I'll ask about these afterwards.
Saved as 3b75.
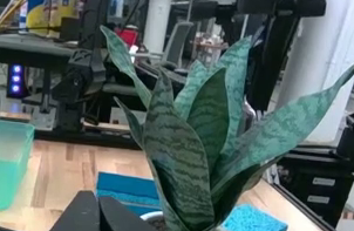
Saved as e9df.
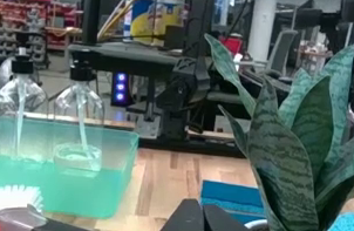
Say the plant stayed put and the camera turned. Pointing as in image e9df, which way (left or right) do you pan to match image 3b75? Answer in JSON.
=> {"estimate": "right"}
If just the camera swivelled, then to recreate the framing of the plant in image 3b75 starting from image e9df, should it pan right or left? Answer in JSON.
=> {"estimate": "right"}
